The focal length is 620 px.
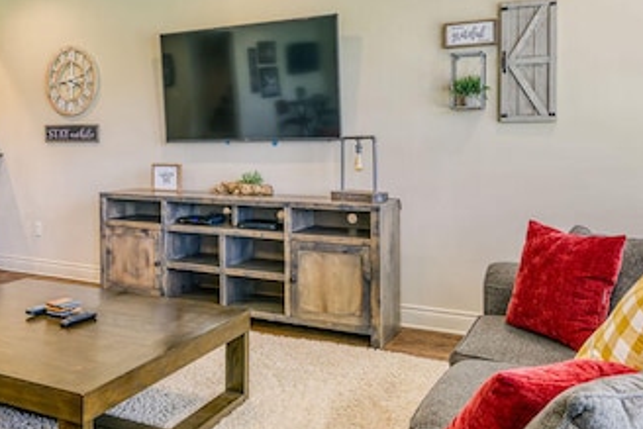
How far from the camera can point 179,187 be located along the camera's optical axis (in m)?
4.63

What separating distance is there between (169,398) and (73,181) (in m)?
2.90

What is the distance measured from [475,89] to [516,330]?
172cm

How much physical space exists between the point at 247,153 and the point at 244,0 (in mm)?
1092

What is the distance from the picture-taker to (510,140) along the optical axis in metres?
3.73

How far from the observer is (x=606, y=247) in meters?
2.36

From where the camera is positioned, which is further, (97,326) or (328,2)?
(328,2)

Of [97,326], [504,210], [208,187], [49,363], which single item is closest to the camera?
[49,363]

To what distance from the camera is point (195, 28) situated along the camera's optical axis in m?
4.44

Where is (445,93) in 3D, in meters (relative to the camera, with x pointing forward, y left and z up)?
(3.82, -0.75, 0.75)

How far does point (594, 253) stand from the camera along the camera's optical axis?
2.37 meters

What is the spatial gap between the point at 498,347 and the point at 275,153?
2441mm

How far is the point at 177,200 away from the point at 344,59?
1.46 m

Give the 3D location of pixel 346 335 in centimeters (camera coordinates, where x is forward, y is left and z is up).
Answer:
(383, -13, -72)

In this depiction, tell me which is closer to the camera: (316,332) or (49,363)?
(49,363)

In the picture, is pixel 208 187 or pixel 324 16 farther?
pixel 208 187

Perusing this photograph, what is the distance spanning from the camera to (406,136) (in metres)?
3.94

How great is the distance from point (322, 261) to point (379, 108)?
106 cm

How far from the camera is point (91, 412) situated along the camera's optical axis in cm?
182

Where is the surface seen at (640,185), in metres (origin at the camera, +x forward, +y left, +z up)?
(3.52, -1.69, 0.17)

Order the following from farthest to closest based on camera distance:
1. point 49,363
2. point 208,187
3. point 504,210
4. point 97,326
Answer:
point 208,187
point 504,210
point 97,326
point 49,363

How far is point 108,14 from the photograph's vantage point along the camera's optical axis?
4730mm

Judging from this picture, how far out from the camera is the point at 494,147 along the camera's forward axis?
148 inches
